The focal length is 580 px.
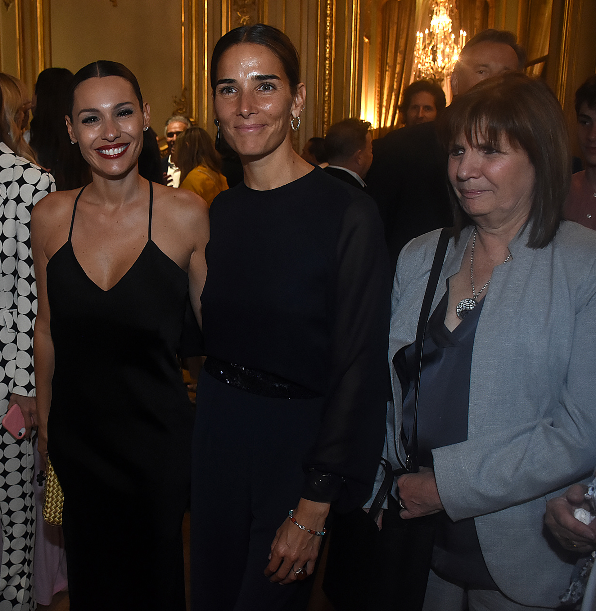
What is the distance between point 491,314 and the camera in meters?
1.16

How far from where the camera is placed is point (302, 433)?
4.18 ft

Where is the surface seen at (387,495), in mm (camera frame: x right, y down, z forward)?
(198, 421, 1282)

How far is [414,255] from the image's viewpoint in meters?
1.39

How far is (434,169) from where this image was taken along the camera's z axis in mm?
2252

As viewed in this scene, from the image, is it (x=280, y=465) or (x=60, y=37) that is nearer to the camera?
(x=280, y=465)

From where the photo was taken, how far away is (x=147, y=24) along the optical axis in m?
6.98

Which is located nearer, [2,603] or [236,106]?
[236,106]

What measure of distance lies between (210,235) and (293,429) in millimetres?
522

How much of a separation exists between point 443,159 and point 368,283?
1201 mm

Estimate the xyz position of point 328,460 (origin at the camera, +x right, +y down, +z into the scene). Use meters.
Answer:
(0.06, 0.32, 1.18)

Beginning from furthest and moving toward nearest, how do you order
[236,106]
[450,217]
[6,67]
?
[6,67]
[450,217]
[236,106]

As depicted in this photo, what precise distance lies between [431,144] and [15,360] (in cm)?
168

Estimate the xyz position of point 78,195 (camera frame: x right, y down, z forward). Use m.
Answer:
(-0.62, -0.31, 1.64)

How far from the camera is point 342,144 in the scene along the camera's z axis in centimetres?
344

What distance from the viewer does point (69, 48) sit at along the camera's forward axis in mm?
6590

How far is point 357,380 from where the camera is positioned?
3.91 ft

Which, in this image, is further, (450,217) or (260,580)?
(450,217)

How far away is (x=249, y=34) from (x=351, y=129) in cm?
226

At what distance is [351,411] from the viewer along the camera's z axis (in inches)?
46.7

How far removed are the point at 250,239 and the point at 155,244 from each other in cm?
34

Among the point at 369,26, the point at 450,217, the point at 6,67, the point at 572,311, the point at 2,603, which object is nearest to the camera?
the point at 572,311

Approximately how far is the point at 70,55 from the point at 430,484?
691cm
